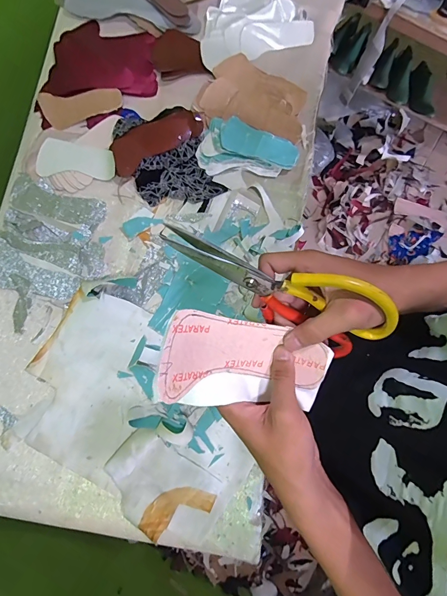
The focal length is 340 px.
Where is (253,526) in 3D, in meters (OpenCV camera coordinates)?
(0.054, 0.405, 0.604)

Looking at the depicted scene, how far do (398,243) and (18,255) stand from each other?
1.433 m

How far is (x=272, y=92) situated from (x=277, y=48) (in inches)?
4.91

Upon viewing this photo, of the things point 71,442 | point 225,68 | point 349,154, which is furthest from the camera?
point 349,154

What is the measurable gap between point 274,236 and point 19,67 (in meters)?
1.198

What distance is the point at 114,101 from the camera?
2.332 feet

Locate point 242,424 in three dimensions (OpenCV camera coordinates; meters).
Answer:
(0.016, 0.106, 0.287)

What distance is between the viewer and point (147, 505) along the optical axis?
592mm

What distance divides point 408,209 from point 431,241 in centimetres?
17.2

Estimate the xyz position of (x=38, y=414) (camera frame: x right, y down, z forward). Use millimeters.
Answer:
(-340, 214, 626)

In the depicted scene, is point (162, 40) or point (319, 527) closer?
point (319, 527)

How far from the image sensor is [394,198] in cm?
152.3

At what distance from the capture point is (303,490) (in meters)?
0.272

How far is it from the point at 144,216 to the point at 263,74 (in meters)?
0.384

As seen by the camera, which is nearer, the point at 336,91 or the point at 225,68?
the point at 225,68

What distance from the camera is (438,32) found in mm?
942

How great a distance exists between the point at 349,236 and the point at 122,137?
1115mm

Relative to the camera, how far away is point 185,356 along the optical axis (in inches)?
10.97

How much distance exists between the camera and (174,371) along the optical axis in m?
0.268

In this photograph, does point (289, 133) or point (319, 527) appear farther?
point (289, 133)

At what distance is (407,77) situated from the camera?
4.386 ft

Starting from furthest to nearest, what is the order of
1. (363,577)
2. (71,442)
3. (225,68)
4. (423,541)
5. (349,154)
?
(349,154) > (225,68) > (71,442) > (363,577) > (423,541)

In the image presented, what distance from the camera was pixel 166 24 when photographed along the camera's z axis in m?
0.735
